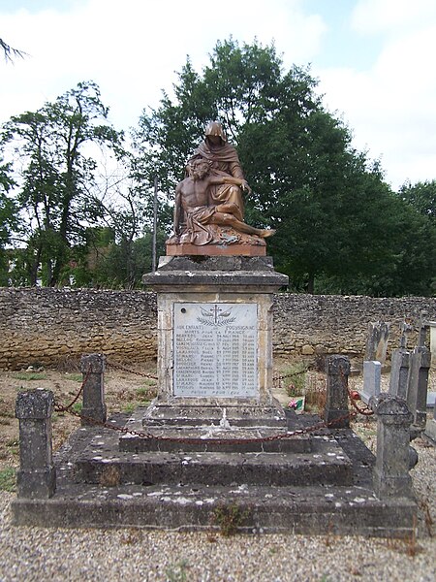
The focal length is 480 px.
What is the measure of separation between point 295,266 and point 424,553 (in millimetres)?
21551

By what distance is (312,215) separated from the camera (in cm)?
2111

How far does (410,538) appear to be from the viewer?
4129mm

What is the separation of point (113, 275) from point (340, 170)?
510 inches

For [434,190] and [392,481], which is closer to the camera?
[392,481]

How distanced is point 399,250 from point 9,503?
1118 inches

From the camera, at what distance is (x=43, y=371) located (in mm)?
12398

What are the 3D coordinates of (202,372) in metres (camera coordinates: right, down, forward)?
(-0.17, 0.93, 5.45)

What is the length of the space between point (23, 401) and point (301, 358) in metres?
11.6

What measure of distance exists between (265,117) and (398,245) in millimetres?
11804

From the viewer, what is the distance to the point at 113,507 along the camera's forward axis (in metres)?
4.25

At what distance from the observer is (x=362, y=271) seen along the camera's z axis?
2512 centimetres

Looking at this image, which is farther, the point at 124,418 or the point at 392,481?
the point at 124,418

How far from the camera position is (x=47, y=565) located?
3.71 m

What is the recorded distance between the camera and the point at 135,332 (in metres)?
14.1

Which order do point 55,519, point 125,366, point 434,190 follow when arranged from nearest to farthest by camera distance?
1. point 55,519
2. point 125,366
3. point 434,190

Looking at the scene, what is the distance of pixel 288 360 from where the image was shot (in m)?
14.9

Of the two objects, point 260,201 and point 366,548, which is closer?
point 366,548

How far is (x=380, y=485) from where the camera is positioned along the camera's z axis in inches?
171

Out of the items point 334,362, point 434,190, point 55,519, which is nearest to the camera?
point 55,519

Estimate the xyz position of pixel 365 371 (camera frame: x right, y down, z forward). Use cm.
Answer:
(322, 176, 1048)

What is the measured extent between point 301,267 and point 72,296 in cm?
1430

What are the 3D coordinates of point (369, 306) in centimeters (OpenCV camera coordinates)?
(500, 50, 1587)
